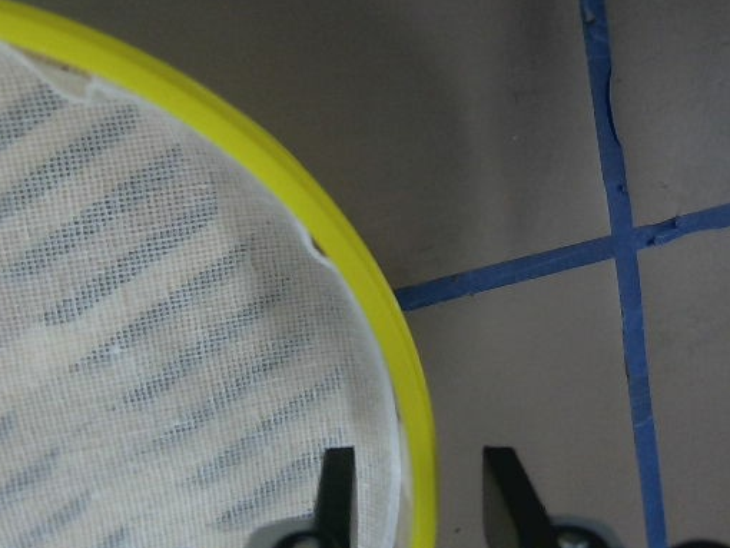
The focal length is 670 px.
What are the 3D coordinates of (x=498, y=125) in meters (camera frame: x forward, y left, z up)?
(0.255, -0.052, 0.057)

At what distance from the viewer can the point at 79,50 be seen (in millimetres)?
119

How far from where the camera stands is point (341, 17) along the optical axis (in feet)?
0.773

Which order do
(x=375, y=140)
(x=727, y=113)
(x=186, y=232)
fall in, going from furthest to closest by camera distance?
(x=727, y=113), (x=375, y=140), (x=186, y=232)

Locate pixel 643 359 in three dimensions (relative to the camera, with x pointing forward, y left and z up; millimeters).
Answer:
(290, -121, -37)

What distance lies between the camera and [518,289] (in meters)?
0.272

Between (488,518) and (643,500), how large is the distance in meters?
0.190

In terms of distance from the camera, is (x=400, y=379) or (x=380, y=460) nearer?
(x=400, y=379)

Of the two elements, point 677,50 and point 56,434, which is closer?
point 56,434

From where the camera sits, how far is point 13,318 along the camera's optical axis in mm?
181

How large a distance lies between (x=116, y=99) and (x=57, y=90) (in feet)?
0.043

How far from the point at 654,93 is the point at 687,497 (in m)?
0.185

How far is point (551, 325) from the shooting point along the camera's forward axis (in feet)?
0.914

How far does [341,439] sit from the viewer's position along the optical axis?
183 mm

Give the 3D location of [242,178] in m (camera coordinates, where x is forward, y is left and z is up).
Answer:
(0.167, 0.031, 0.024)

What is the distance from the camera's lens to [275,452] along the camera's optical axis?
0.613 ft

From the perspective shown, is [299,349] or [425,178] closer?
[299,349]

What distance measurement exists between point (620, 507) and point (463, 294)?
0.427 feet

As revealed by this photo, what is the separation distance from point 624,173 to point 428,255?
87 millimetres

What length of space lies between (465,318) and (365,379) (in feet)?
0.328

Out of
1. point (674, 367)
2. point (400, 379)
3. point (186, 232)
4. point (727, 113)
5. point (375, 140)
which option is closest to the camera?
point (400, 379)

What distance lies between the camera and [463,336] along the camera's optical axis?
0.273 m

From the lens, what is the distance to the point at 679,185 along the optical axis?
27.3 cm
